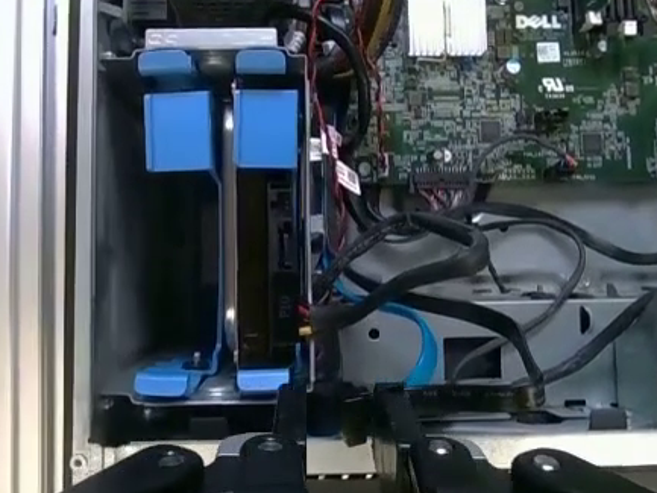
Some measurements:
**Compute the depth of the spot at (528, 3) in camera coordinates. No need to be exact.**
about 14 inches

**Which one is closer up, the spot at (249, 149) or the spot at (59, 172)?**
the spot at (249, 149)

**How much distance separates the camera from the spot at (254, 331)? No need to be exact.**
about 8 inches

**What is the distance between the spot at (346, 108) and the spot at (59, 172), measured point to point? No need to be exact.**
about 7 inches

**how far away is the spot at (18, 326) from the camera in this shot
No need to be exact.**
about 13 inches

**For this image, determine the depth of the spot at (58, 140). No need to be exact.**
about 14 inches

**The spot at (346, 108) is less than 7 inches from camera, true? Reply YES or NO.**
NO

